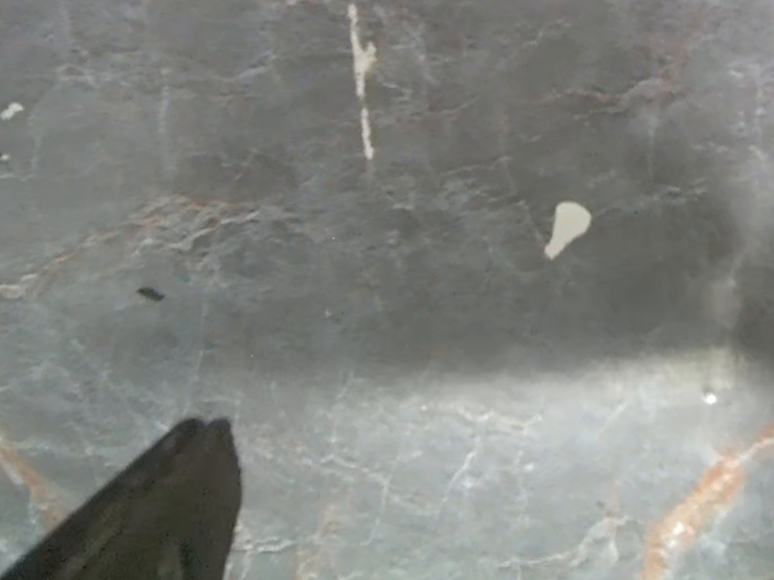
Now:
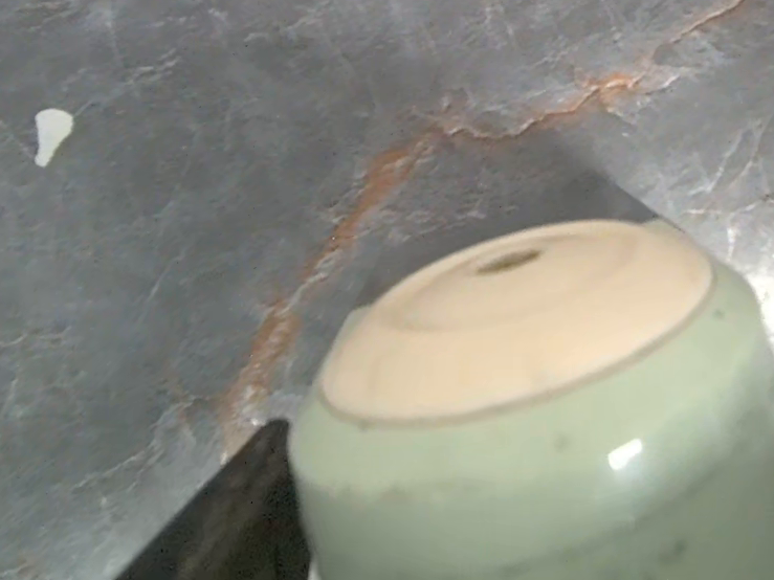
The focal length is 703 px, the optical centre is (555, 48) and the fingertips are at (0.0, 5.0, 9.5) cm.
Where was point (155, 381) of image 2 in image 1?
[597, 492]
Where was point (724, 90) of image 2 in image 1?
out of view
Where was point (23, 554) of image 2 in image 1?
out of view
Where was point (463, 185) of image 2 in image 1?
out of view
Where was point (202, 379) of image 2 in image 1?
[641, 503]
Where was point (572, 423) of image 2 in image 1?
out of view
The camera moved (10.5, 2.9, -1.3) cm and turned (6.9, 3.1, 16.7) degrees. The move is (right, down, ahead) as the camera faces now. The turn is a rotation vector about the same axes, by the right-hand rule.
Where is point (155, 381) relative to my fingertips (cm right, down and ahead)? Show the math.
Same point in image 1: (597, 492)
Lens distortion: small
Without the rotation = (597, 492) rotated by (-6.9, -3.1, -16.7) degrees = (710, 587)
Parallax in x = 710 - 155 = 555 px
Pixels from centre = 710 - 555 = 155 px
Depth = (focal length * move right - pixels from centre * move ahead) / parallax = (703 * 10.5 - 155 * (-1.3)) / 555 = (7381.5 - (-201.5)) / 555 = 7583 / 555 = 13.7 cm
Right of the camera ≈ -7.8 cm
Down from the camera ≈ 6.1 cm
From the fingertips = (right, down, depth) - fingertips = (-7.8, 6.1, 13.7) - (0.0, 5.0, 9.5) = (-7.8, 1.1, 4.2) cm
Between the fingers? no
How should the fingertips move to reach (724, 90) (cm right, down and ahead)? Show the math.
Same point in image 1: out of view, so can't triangulate
Depth by eye ≈ 15.6 cm
Right of the camera = (x - centre x) * depth / focal length = (724 - 555) * 15.6 / 703 = 3.8 cm
Down from the camera = (y - centre y) * depth / focal length = (90 - 48) * 15.6 / 703 = 0.9 cm
From the fingertips = (right, down, depth) - fingertips = (3.8, 0.9, 15.6) - (0.0, 5.0, 9.5) = (3.8, -4.1, 6.1) cm
Between the fingers? no
